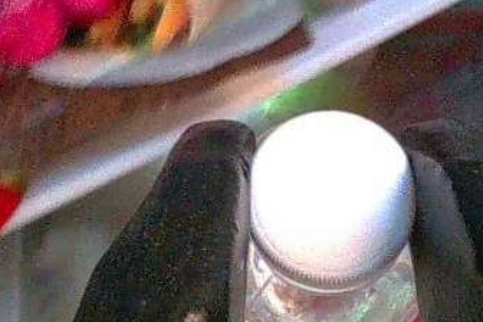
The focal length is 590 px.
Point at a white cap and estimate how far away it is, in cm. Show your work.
Location: (331, 181)
Opposite edges: (332, 111), (332, 291)
Size in the image = 291 - 111 = 180 px
Actual size ≈ 2.8 cm
Distance from the camera = focal length * actual size / size in the image = 590 * 2.8 / 180 = 9.2 cm
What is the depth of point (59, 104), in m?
0.232
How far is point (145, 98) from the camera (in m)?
0.227
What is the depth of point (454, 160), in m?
0.080
